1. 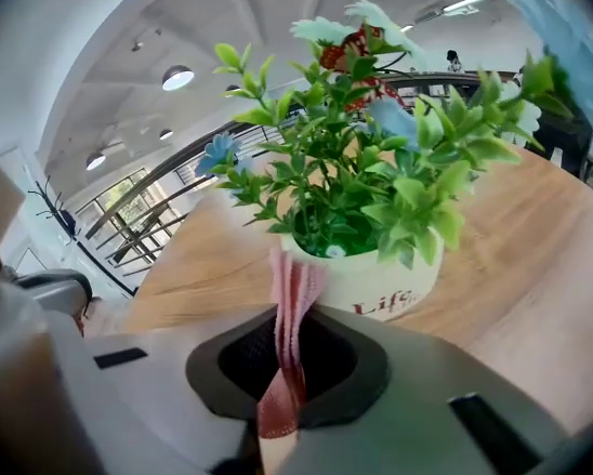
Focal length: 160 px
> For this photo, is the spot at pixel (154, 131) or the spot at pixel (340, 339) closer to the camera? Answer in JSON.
{"result": "spot at pixel (340, 339)"}
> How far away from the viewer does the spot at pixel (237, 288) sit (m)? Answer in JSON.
{"result_m": 0.188}
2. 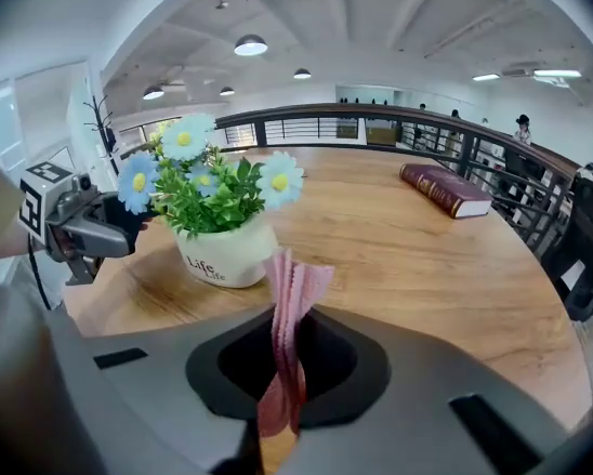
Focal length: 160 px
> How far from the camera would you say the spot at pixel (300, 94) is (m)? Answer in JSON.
{"result_m": 4.307}
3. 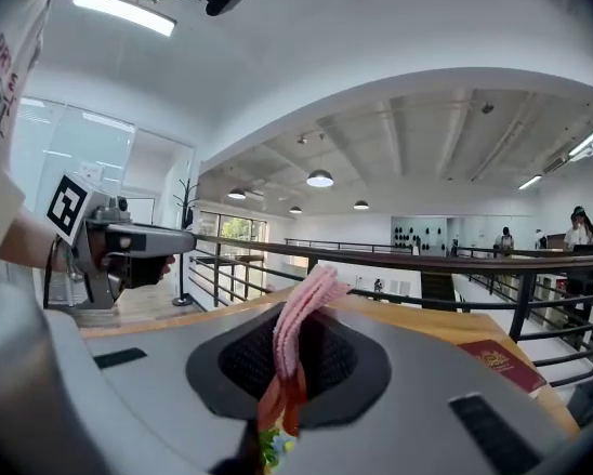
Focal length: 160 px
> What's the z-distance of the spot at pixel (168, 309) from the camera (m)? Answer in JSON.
{"result_m": 1.645}
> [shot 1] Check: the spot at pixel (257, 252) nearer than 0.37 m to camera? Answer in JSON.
{"result": true}
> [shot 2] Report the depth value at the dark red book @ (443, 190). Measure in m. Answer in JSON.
{"result_m": 0.279}
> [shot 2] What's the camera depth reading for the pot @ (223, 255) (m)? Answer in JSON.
{"result_m": 0.160}
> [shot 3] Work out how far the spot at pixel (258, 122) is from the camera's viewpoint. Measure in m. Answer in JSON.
{"result_m": 1.438}
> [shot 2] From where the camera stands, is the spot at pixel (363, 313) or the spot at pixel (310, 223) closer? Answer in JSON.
{"result": "spot at pixel (363, 313)"}
